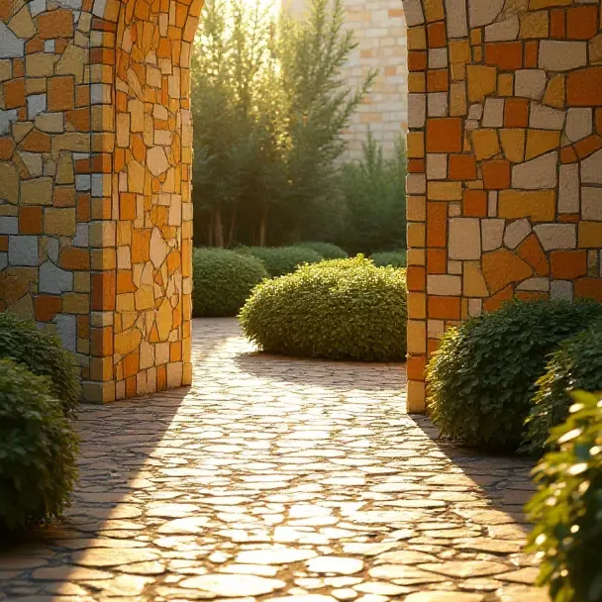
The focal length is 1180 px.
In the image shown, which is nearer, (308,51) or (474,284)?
(474,284)

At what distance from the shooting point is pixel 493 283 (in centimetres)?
689

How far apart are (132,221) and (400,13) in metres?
12.3

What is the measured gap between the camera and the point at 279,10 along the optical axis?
64.6ft

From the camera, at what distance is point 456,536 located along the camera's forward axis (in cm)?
465

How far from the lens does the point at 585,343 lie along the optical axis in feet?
17.2

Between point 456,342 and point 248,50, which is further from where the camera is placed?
point 248,50

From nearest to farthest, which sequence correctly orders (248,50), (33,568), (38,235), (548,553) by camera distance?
(548,553) → (33,568) → (38,235) → (248,50)

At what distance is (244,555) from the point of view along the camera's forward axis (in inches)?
171

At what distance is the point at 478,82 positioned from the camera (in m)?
6.85

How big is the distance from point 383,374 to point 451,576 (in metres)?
5.22

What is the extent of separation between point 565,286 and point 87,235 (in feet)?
10.4

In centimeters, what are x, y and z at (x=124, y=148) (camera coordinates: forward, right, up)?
(806, -122, 105)

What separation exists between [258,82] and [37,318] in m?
10.3

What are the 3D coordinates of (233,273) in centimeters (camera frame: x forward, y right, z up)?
(1508, -87, 35)

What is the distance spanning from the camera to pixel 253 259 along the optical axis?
608 inches

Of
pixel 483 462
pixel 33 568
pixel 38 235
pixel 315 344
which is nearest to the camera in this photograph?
pixel 33 568

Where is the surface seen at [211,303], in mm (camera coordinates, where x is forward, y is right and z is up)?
(15014, -1141, -30)

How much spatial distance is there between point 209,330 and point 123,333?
529 cm

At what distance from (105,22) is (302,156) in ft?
33.5

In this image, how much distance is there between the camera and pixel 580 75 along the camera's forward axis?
6.63 meters

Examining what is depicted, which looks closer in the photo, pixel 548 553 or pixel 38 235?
pixel 548 553

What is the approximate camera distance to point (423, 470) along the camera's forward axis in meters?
5.79
